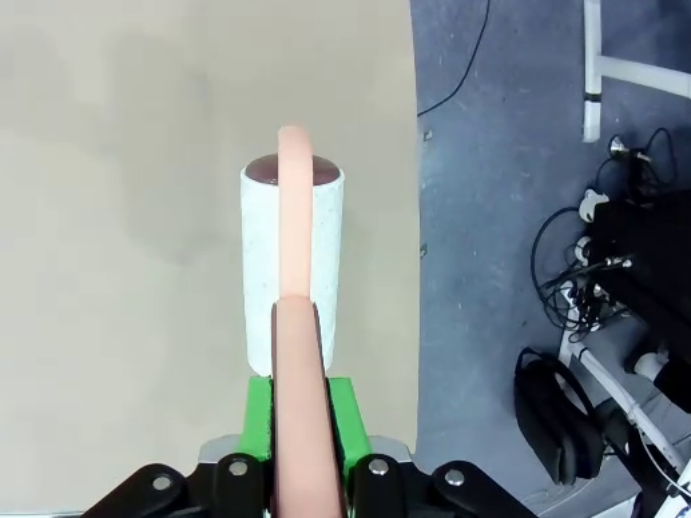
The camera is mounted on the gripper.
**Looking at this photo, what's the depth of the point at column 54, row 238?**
0.289m

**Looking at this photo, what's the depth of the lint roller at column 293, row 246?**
0.168m

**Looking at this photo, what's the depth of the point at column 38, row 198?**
0.274m

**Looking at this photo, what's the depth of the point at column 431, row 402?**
1.598m

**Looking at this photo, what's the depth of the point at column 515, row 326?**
1.550m

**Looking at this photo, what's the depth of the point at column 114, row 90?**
0.262m

